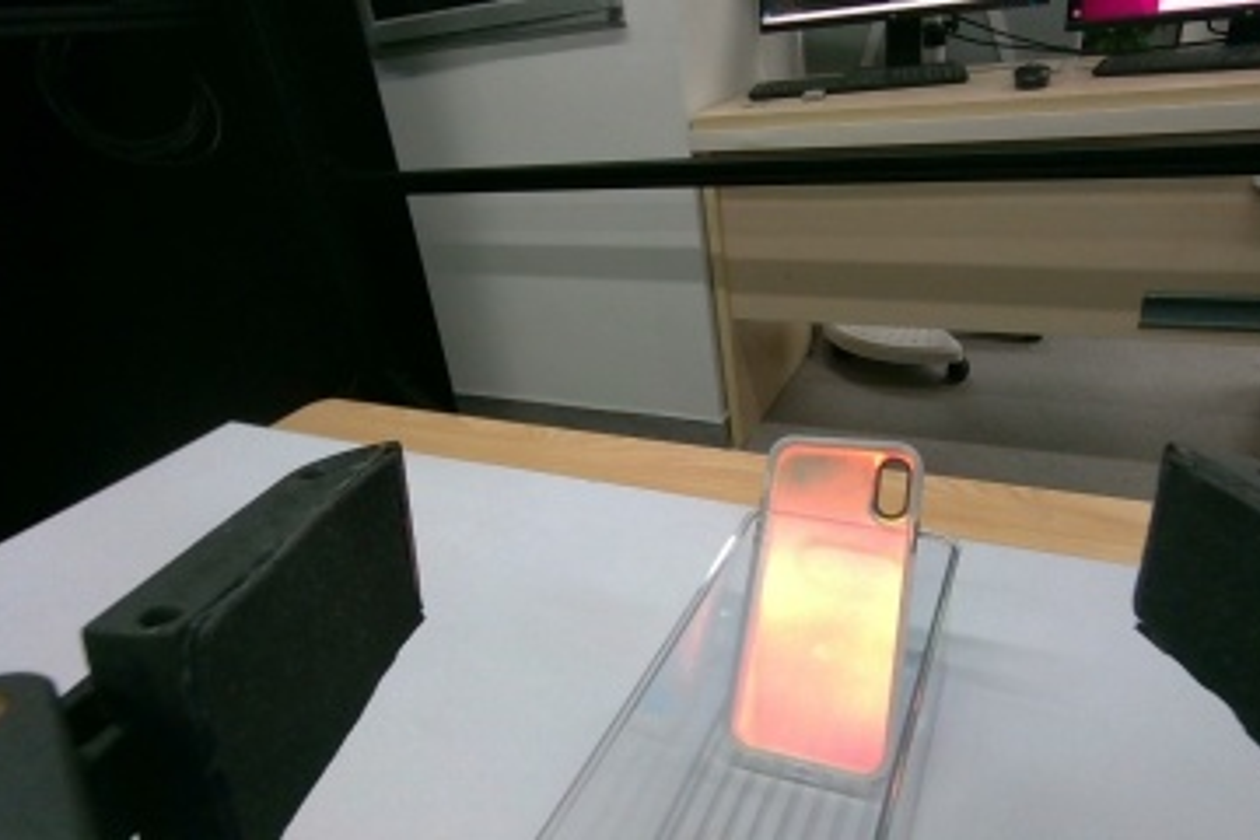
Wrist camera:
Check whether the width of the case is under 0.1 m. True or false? True
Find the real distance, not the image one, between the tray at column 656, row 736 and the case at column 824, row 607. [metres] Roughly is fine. It's about 0.09 m.
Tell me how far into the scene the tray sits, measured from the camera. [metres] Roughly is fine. It's about 0.29 m away.
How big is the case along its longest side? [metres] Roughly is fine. It's 0.14 m long.
